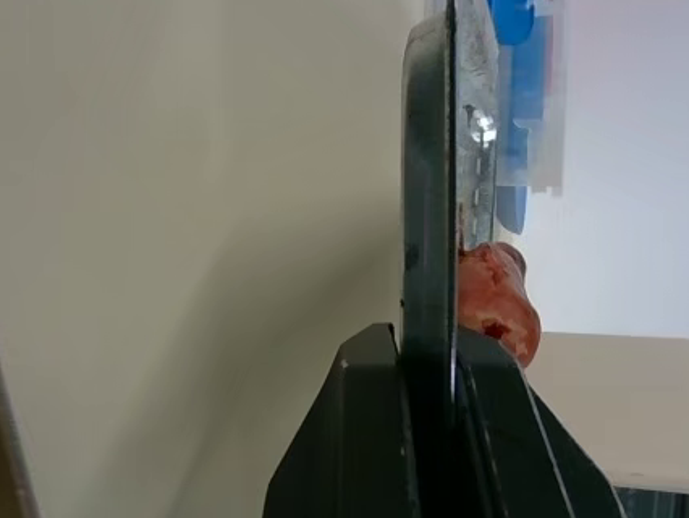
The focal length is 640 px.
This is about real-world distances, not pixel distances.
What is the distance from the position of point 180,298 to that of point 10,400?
3.1 cm

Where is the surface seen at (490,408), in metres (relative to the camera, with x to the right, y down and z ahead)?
(0.016, 0.016, 0.067)

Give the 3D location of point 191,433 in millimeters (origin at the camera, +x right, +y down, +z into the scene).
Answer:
(-23, 27, 98)

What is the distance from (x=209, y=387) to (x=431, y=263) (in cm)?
4.9

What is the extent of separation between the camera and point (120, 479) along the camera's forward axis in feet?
0.27

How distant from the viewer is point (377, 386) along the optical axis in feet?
0.23

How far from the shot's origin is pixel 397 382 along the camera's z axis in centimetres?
7.0

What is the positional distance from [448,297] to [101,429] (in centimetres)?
4.8

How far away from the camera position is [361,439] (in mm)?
63

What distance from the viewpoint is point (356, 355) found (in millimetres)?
76

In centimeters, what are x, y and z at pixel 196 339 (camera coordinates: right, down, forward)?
(-2.3, 1.3, 10.1)

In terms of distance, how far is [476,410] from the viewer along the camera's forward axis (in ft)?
0.22

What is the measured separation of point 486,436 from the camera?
0.06m

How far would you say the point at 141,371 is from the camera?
0.293ft

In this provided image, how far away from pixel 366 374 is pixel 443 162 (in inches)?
0.99

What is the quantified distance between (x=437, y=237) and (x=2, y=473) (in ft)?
0.18

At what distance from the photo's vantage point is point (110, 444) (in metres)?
0.08
